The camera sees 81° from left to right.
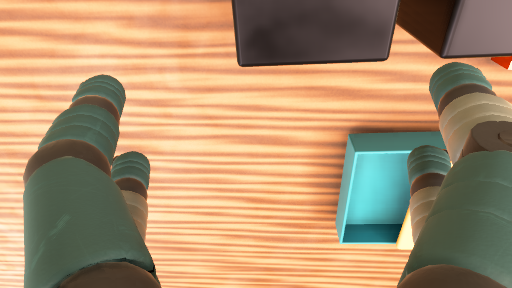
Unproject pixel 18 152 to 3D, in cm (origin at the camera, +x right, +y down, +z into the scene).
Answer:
(-25.6, 0.9, 32.6)

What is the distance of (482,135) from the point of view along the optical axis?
6.9 cm

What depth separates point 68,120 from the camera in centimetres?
8.6

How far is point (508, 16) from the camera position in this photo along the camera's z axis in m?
0.14

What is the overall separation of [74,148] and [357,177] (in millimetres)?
284

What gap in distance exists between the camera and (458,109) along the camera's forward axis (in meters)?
0.09

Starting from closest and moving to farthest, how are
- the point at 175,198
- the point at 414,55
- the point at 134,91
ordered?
the point at 414,55 < the point at 134,91 < the point at 175,198

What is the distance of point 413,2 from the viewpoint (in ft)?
0.57

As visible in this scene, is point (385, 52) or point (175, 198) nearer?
point (385, 52)

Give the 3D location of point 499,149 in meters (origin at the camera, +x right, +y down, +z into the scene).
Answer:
(0.052, 0.001, 0.064)

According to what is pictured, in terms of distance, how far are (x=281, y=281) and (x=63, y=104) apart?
371mm

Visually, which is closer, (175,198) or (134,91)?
(134,91)

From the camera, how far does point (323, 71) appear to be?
260 mm

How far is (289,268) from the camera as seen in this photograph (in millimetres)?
434

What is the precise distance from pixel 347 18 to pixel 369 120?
167 millimetres

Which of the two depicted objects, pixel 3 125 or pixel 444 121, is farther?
pixel 3 125

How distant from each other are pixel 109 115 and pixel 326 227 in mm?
334

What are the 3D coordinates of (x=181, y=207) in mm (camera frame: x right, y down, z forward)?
(-91, 77, 367)

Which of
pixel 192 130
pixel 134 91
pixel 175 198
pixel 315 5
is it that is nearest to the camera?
pixel 315 5

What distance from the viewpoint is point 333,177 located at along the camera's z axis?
330 millimetres

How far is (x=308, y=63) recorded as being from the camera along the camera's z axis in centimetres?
15.1

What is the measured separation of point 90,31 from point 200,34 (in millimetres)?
91

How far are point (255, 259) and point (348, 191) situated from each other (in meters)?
0.20
